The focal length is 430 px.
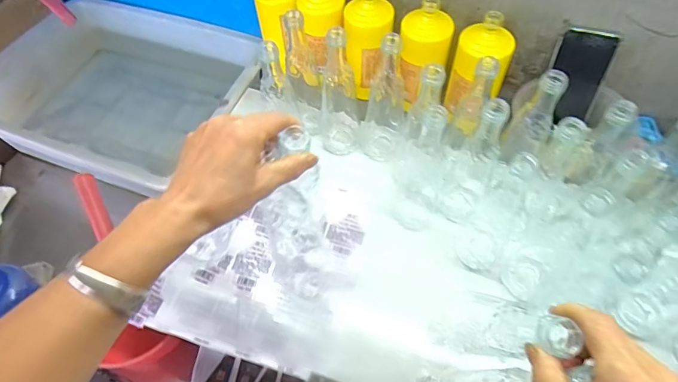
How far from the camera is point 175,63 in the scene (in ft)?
3.57

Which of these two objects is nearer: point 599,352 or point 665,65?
point 599,352

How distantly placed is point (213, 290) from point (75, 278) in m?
0.33

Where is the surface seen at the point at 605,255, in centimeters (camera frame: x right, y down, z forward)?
(33.7, 8.2, 54.1)

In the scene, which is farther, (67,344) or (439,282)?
(439,282)

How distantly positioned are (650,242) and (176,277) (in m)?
0.61

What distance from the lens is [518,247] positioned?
0.59 meters

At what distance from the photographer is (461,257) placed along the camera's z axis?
0.61 metres

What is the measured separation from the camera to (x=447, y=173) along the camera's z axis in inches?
24.18

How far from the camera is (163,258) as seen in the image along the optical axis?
290 mm

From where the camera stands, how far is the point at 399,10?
69.2cm

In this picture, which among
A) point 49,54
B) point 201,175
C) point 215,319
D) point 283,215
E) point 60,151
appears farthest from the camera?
point 49,54

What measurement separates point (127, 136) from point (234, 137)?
0.69m

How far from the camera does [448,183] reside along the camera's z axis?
615mm

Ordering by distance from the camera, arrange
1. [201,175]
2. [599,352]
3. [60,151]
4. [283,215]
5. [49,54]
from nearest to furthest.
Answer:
[599,352] → [201,175] → [283,215] → [60,151] → [49,54]

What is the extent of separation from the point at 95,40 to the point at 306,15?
2.108 ft

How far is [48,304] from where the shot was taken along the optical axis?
260 mm

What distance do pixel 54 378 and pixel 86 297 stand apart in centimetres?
5.0

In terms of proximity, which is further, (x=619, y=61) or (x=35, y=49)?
(x=35, y=49)

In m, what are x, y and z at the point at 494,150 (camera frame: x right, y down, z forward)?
(0.187, -0.049, 0.515)

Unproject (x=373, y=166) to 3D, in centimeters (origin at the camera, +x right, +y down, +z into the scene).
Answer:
(5.7, -3.9, 69.7)

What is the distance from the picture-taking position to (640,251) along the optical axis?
0.53 m

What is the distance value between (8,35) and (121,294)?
3.051ft
